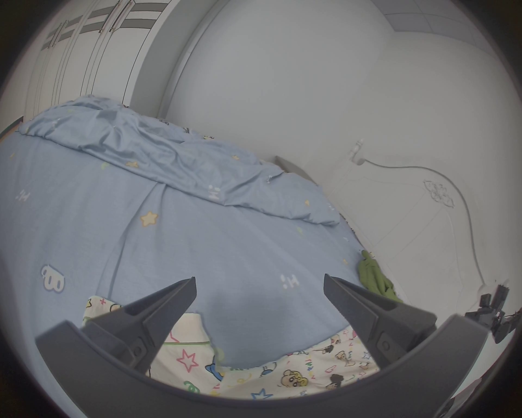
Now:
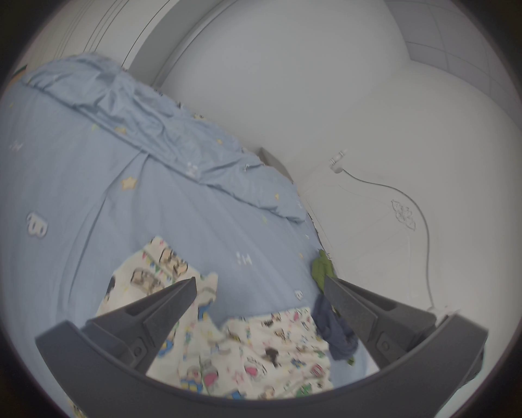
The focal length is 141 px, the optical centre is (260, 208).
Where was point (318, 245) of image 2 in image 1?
[359, 246]
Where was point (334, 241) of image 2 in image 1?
[373, 237]
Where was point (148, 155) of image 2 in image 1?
[166, 185]
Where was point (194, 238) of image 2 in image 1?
[231, 269]
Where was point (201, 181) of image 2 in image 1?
[227, 203]
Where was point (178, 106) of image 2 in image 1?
[186, 131]
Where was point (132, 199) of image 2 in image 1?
[154, 237]
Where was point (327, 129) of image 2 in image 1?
[337, 123]
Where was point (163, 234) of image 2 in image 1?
[195, 271]
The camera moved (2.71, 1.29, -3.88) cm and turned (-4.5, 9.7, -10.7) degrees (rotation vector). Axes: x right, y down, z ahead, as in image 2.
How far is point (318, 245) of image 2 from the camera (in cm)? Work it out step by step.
Match in image 1: (359, 246)
Lens distortion: too large to triangulate
Depth by eye ≈ 81.9 cm
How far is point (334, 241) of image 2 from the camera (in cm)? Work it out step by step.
Match in image 1: (373, 237)
Lens distortion: too large to triangulate
Depth by eye ≈ 88.6 cm
